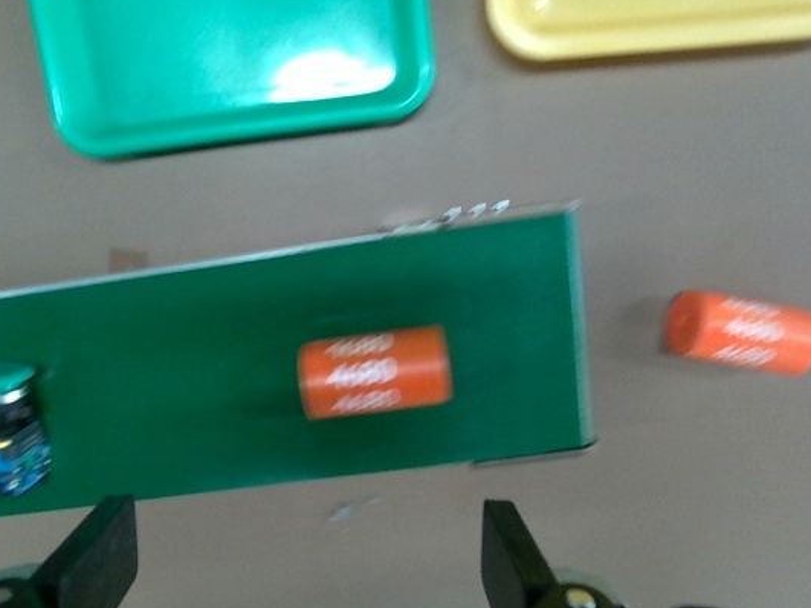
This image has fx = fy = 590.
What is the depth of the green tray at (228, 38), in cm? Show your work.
True size ~ 25.7 cm
Opposite edges: (37, 45), (432, 45)
Apparent size = 432 - 37 = 395 px
Distance from the camera = focal length * true size / apparent size = 590 * 25.7 / 395 = 38.4 cm
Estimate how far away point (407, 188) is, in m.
0.414
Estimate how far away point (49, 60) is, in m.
0.383
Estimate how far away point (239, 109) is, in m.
0.404
